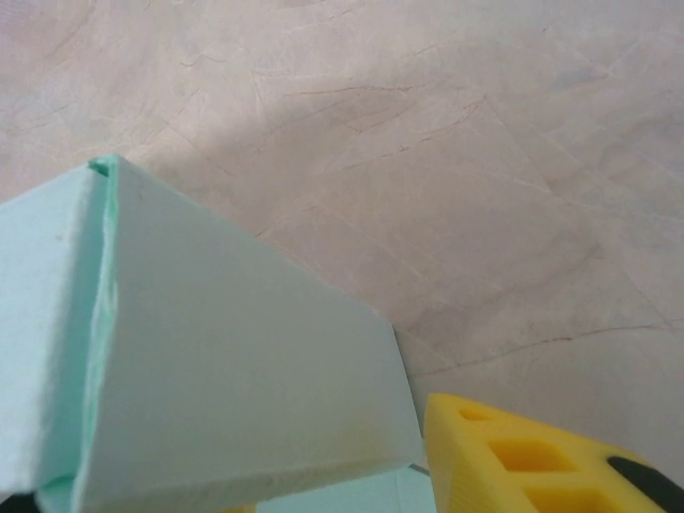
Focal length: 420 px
camera to pixel x=509, y=274 distance pls
Measure in cm. Number only. 12.3
Pixel x=548, y=210 or pixel x=371, y=141: which one is nearer the camera? pixel x=548, y=210
Please report the distance between the lens and pixel x=570, y=282. Measure in cm. Number only. 11.6
Estimate the camera's range to pixel x=593, y=255. Measure in cm. Number only. 11.4
